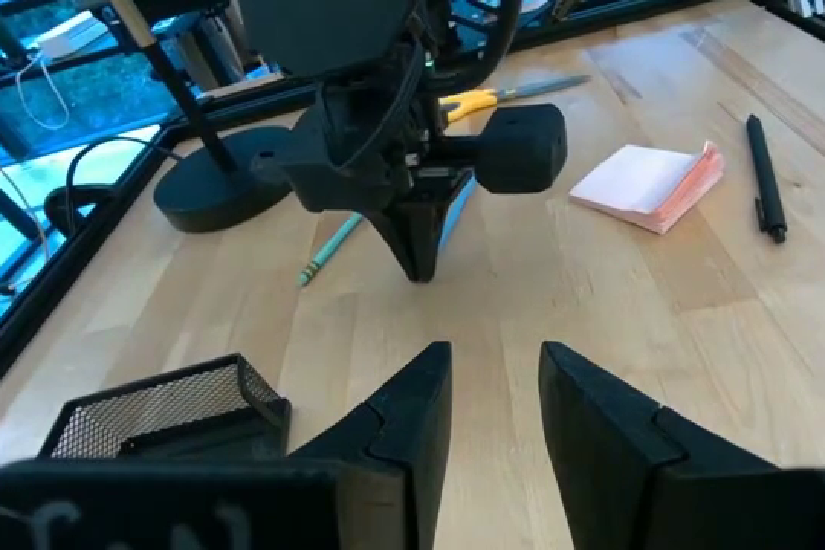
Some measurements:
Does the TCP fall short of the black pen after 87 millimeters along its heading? yes
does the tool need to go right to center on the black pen yes
